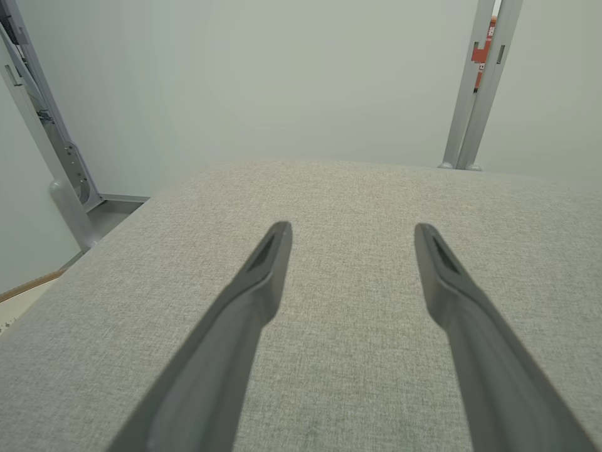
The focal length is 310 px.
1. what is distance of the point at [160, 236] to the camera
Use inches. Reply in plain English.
Relative to the camera, the point at [160, 236] sits at a depth of 12.3 in.
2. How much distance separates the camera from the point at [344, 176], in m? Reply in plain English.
From the viewpoint of this photo, the point at [344, 176] is 0.383 m away.
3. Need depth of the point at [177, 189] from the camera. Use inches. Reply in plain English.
The camera sees the point at [177, 189] at a depth of 15.7 in.
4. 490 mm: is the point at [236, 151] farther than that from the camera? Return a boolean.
true
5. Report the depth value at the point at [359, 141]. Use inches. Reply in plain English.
Measured from the camera, the point at [359, 141] is 27.8 in away.
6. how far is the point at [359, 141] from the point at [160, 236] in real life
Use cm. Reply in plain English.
Taking depth into account, the point at [160, 236] and the point at [359, 141] are 52.0 cm apart.
